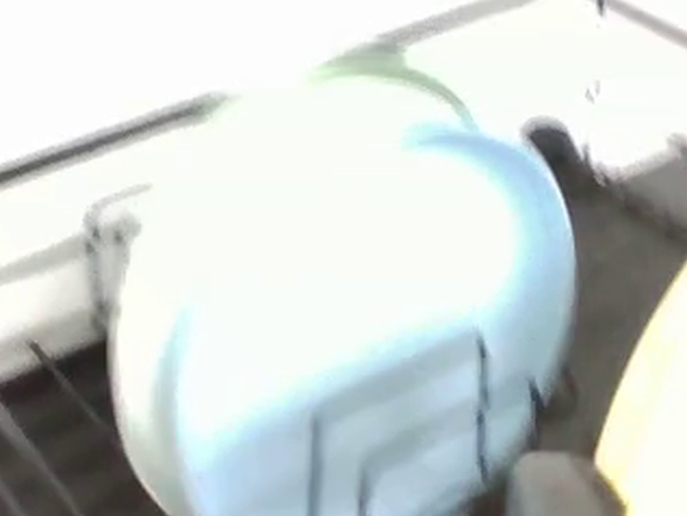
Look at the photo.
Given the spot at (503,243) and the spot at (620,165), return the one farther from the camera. the spot at (620,165)
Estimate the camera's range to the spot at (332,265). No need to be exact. about 0.50m
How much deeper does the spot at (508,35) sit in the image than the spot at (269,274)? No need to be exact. about 0.22m
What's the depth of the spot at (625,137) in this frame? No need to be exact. about 0.81m
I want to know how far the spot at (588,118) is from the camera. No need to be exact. about 0.78m
